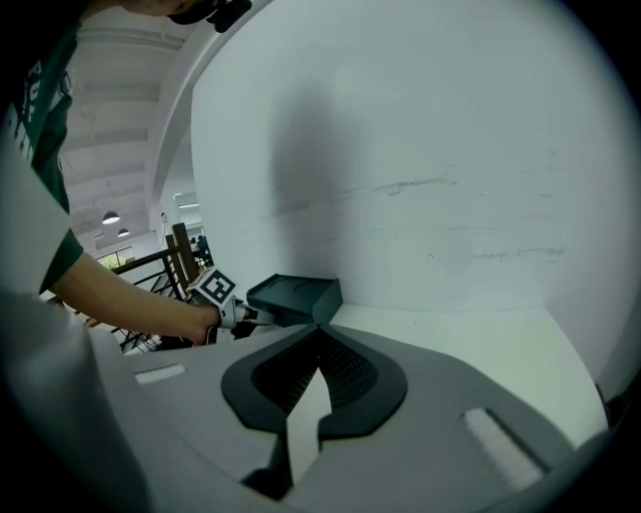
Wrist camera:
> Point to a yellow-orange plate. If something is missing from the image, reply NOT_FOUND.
NOT_FOUND
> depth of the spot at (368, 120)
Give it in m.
0.249
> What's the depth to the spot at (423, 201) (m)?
0.256
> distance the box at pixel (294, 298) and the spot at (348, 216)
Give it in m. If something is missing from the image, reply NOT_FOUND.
0.239
